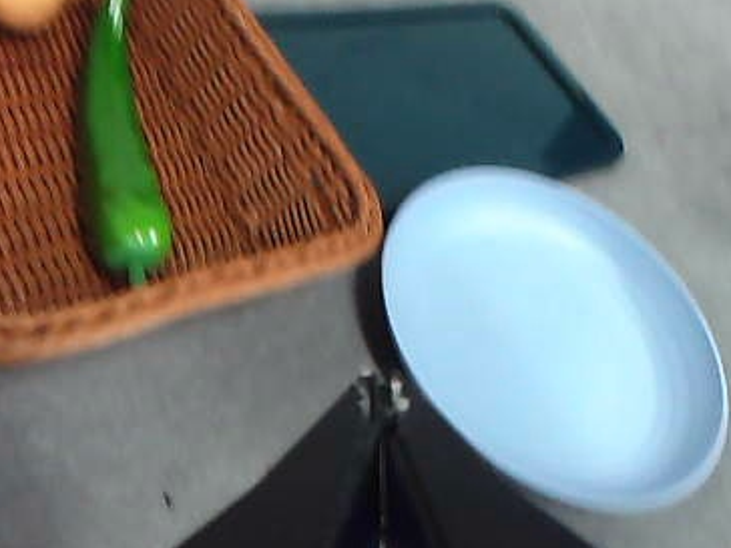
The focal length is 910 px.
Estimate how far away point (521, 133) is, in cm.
58.9
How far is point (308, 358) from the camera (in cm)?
41.5
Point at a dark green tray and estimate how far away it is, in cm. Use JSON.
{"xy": [432, 89], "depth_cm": 57.9}
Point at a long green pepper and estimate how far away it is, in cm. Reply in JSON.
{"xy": [129, 219], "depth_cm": 36.3}
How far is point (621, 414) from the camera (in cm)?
46.8
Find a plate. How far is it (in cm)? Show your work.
Location: (549, 330)
Opposite edges: (412, 196), (700, 484)
Span in pixels = sqrt((700 - 412)**2 + (484 - 196)**2) = 407 px
Actual span ~ 19.7 cm
Depth = focal length * actual span / span in pixels = 910 * 19.7 / 407 = 44.0 cm
